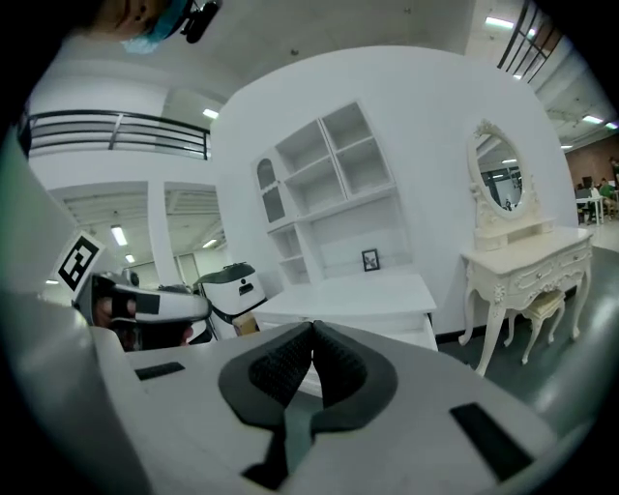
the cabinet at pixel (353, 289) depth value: 88.2 cm
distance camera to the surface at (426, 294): 54.1 cm
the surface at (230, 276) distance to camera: 129.1 cm
